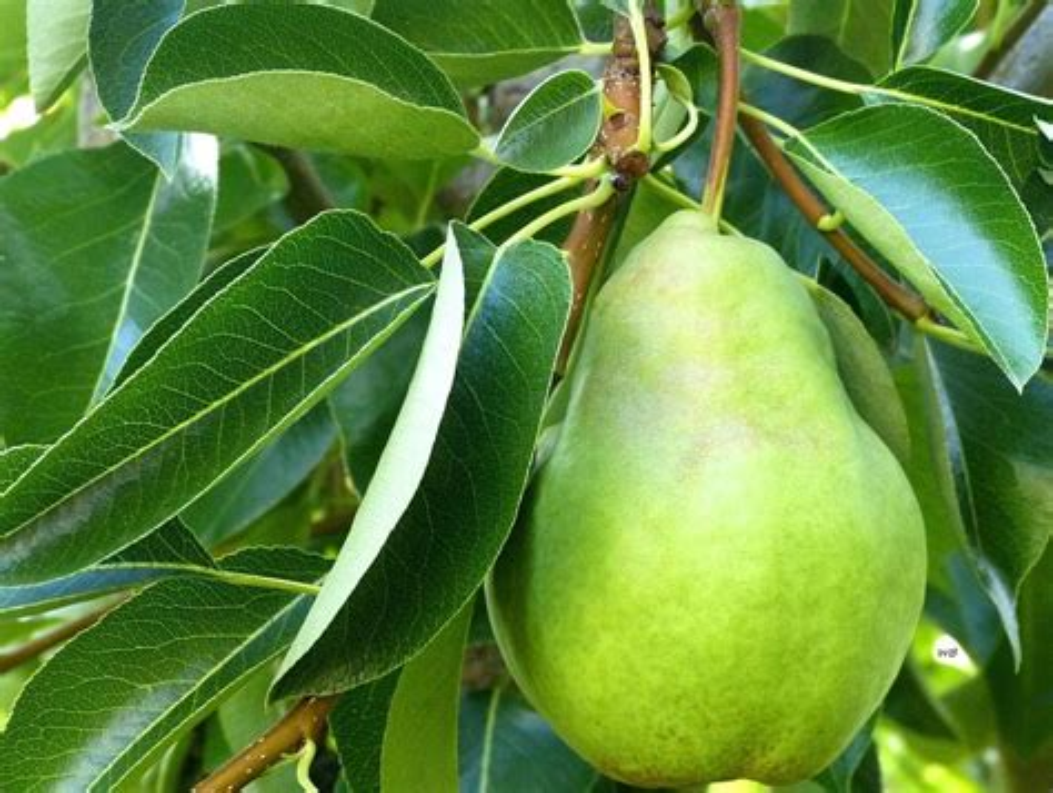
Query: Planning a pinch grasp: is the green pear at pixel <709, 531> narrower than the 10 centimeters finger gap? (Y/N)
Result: Y
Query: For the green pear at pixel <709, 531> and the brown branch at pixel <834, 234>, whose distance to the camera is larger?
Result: It's the brown branch.
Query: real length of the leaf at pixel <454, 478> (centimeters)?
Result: I'd guess 8.2 centimeters.
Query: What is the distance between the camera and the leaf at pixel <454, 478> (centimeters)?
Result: It's about 49.9 centimeters away.
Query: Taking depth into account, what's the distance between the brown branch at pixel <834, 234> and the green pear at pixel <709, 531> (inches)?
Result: Estimated: 4.5 inches.
